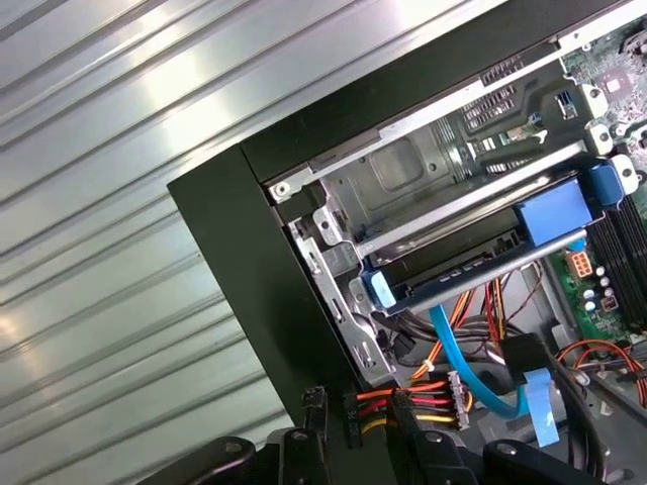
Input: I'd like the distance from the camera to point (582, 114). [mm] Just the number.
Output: 167
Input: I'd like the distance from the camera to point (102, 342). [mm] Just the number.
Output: 358
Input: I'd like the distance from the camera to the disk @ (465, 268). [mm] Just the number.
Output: 182
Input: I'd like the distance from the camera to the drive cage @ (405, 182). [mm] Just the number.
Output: 323
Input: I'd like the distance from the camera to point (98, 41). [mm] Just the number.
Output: 321
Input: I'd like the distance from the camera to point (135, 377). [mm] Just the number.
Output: 361
